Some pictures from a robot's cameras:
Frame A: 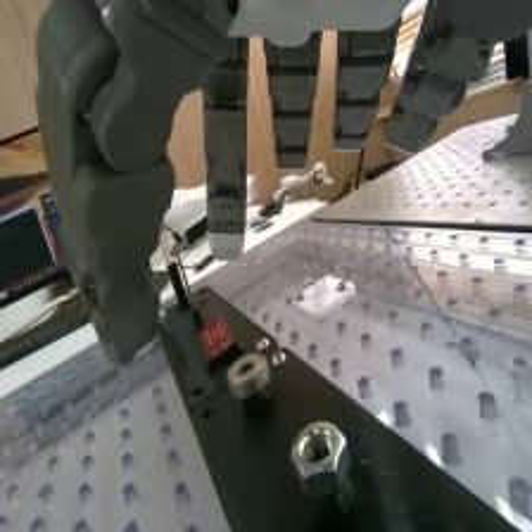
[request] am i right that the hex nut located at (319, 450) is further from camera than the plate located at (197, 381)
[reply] no
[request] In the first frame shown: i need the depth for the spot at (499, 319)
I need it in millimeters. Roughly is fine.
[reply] 174 mm
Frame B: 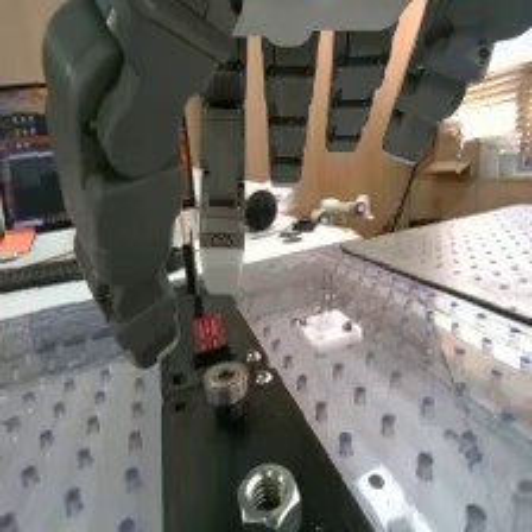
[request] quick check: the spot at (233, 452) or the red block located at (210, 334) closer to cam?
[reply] the spot at (233, 452)
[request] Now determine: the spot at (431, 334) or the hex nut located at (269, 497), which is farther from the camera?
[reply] the spot at (431, 334)
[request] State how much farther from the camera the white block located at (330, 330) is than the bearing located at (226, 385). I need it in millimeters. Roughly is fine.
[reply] 79 mm
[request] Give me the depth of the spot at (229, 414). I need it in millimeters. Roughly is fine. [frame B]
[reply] 165 mm
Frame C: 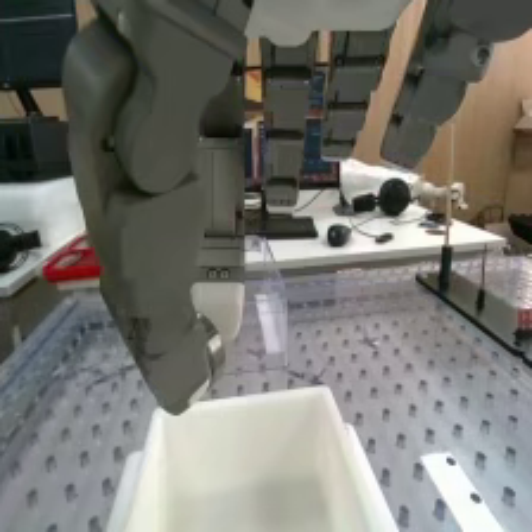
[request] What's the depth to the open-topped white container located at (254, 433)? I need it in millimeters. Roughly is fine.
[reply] 207 mm
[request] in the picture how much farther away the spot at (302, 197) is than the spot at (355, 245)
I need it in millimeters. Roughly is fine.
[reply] 410 mm
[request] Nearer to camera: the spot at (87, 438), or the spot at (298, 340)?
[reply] the spot at (87, 438)
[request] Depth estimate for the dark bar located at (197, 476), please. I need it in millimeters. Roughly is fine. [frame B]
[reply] 137 mm
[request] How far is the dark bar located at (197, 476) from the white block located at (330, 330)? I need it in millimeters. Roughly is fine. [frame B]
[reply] 132 mm
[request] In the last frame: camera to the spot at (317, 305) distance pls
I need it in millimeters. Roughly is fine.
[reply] 452 mm
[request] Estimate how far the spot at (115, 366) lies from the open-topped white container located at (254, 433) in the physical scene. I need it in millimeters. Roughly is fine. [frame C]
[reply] 203 mm
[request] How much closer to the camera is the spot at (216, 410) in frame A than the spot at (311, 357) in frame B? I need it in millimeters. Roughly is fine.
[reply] 36 mm
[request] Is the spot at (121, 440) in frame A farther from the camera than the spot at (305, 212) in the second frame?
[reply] no
